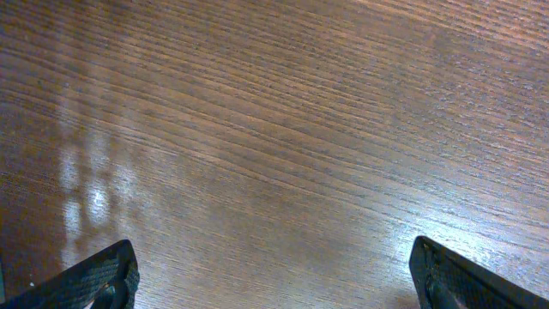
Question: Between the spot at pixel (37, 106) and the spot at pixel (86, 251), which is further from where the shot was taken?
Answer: the spot at pixel (86, 251)

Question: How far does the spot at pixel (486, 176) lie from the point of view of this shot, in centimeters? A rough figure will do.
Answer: roughly 15 cm

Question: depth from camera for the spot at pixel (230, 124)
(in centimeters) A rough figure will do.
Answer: roughly 16 cm

